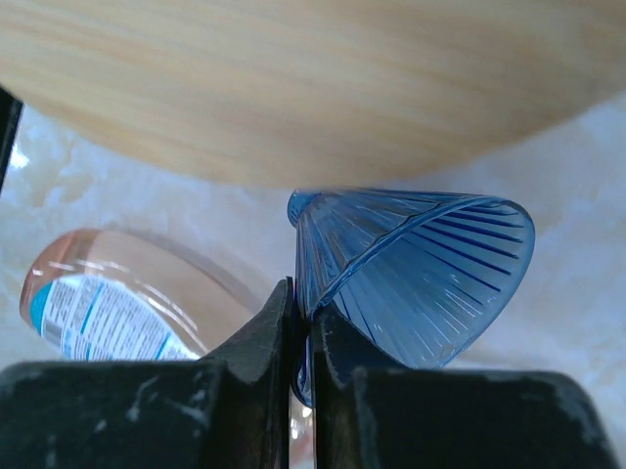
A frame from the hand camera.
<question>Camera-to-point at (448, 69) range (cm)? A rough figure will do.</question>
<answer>In camera coordinates, the point at (448, 69) has a depth of 16 cm.</answer>
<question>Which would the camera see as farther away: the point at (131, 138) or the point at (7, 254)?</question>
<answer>Between the point at (131, 138) and the point at (7, 254), the one lying at greater depth is the point at (7, 254).</answer>
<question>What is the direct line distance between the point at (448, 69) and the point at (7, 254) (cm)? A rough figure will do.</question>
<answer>A string stretched from the point at (448, 69) to the point at (7, 254) would measure 29 cm.</answer>
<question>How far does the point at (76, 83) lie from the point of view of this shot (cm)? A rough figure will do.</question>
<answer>From where the picture was taken, the point at (76, 83) is about 20 cm away.</answer>
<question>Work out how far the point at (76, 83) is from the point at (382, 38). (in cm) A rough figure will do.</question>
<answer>The point at (76, 83) and the point at (382, 38) sit about 16 cm from each other.</answer>
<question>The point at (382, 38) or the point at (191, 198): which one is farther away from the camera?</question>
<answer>Of the point at (382, 38) and the point at (191, 198), the one sitting further away is the point at (191, 198).</answer>
